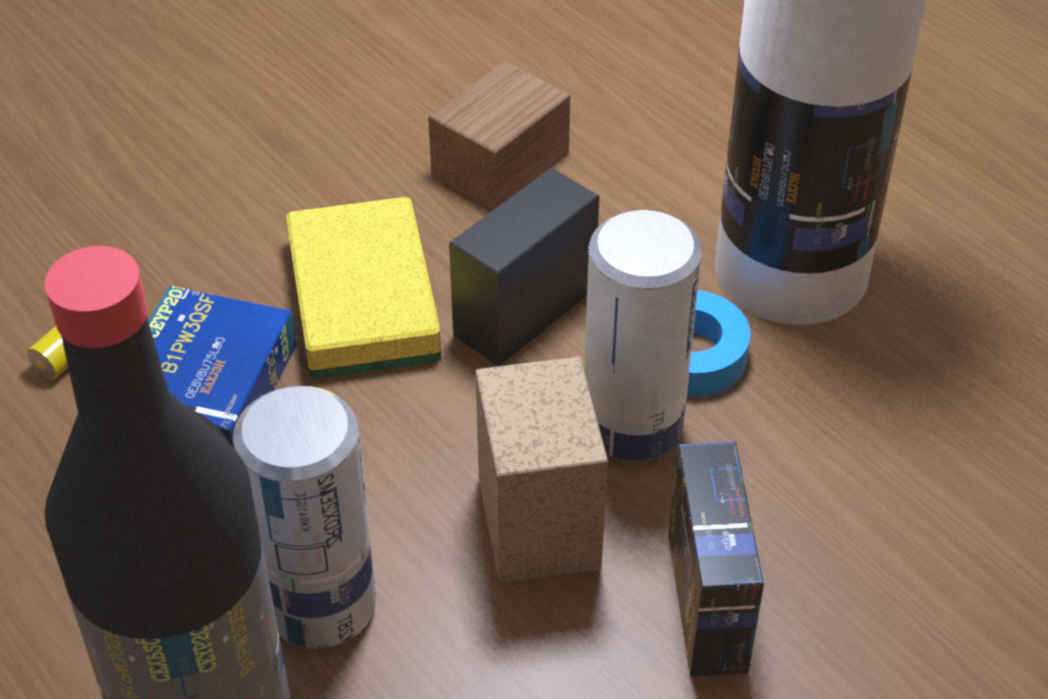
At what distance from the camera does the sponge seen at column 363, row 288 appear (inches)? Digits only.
37.1

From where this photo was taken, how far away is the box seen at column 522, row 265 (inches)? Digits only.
35.5

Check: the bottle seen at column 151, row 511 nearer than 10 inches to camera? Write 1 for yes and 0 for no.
0

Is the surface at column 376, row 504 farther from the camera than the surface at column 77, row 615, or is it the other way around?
surface at column 376, row 504

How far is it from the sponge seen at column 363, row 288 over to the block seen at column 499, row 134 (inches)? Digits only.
5.1

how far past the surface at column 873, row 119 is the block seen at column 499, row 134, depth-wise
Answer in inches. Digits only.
5.5

